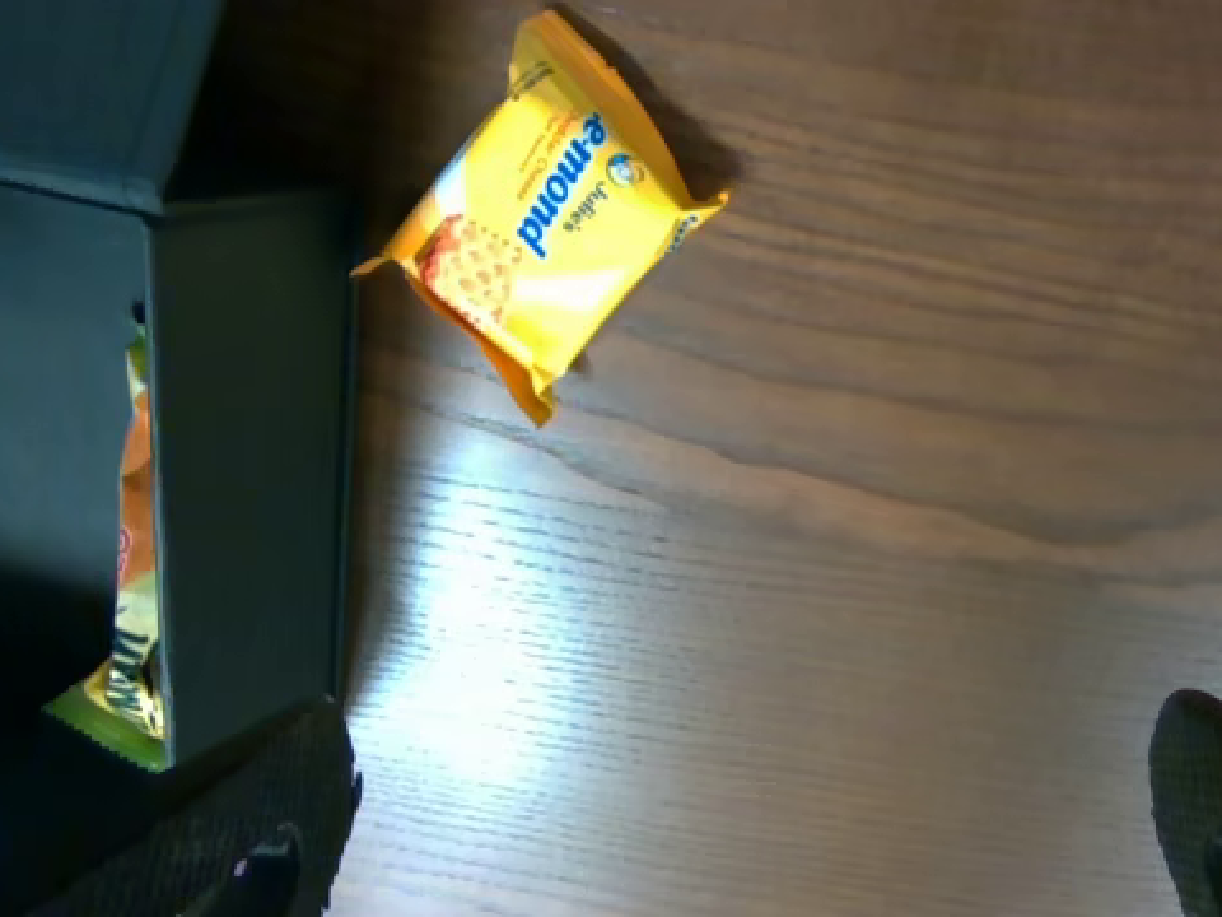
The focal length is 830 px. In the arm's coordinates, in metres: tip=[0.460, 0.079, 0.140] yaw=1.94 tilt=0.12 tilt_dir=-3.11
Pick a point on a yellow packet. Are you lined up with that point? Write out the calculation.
Yellow packet: pixel (556, 207)
Where the gripper would land: (720, 418)
Error right in the image ≈ -0.038 m
Error up in the image ≈ 0.058 m
Image right, in the arm's axes = (cos(yaw), sin(yaw)) = (cos(1.94), sin(1.94)) = (-0.361, 0.933)
Image up, in the arm's axes = (-sin(yaw), cos(yaw)) = (-0.933, -0.361)
Move = error right · image right + error up · image up = -0.038 · (-0.361, 0.933) + 0.058 · (-0.933, -0.361) = (-0.040, -0.056) m
New position = tip + move = (0.460, 0.079) + (-0.040, -0.056) = (0.420, 0.023) m
Distance to move = √((-0.040)² + (-0.056)²) = 0.069 m
Lined up (within 0.02 m)? 0.069 ≥ 0.02, so no
